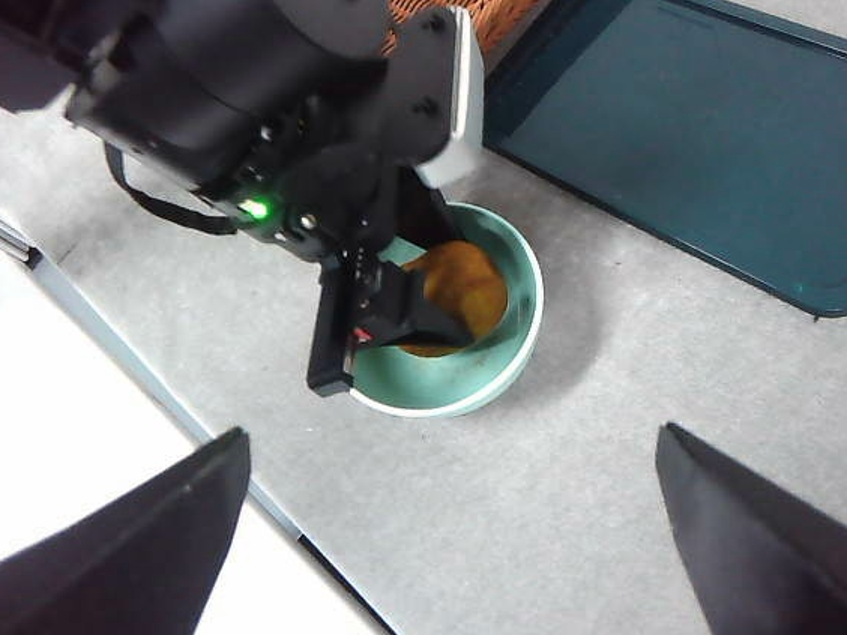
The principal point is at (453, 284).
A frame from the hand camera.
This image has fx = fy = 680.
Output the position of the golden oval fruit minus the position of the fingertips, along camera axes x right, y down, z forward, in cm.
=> 0.0, -2.6, 20.9
